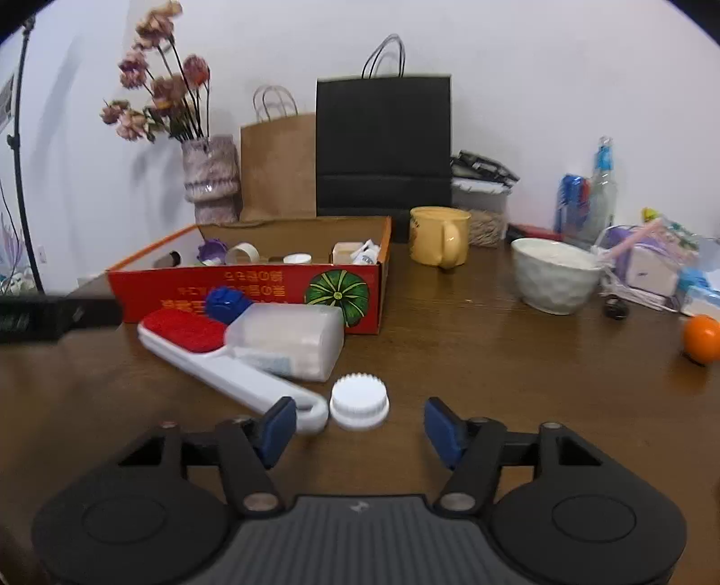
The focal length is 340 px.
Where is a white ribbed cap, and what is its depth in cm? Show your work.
Pixel: (359, 402)
Opposite edges: (329, 402), (389, 402)
Apparent size = 389 - 329 = 60 px
Physical size ~ 4.0 cm
Distance from the camera = focal length * physical size / apparent size = 340 * 4.0 / 60 = 22.7 cm
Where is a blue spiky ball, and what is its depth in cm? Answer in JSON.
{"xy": [227, 303], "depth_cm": 28.5}
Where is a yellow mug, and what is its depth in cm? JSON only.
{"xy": [438, 236], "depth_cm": 46.7}
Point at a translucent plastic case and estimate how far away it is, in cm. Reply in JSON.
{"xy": [287, 340], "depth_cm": 24.8}
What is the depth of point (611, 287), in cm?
40.1
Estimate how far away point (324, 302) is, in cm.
30.5
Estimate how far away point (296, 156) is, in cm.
62.2
